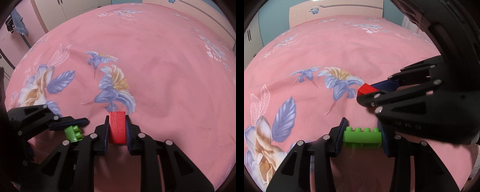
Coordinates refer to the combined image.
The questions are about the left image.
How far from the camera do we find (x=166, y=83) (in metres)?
0.13

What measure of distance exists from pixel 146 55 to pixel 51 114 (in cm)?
19.4

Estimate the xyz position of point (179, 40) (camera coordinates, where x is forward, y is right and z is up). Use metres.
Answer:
(0.195, 0.199, 0.181)

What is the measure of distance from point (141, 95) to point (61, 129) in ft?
0.39

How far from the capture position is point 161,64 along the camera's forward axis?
5.80 inches

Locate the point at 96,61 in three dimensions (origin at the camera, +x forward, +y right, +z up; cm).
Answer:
(14.9, -3.6, 6.1)

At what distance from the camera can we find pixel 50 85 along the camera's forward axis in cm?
15.5

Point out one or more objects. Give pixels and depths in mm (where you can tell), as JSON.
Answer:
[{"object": "green brick", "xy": [73, 133], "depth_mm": 98}, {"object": "hanging blue cloth", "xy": [18, 22]}, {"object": "red block", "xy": [117, 127], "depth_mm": 99}]

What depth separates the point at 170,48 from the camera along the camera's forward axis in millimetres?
172

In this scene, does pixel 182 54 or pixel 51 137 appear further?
pixel 182 54

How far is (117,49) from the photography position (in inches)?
6.84

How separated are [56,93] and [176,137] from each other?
211 mm

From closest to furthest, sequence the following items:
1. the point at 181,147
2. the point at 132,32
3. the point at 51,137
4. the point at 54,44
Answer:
1. the point at 181,147
2. the point at 51,137
3. the point at 132,32
4. the point at 54,44

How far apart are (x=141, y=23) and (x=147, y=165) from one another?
0.41 meters

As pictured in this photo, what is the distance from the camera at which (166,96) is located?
0.396 feet

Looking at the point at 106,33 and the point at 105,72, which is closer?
the point at 105,72

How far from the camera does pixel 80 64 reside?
0.525 feet

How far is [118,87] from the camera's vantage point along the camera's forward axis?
12.8cm
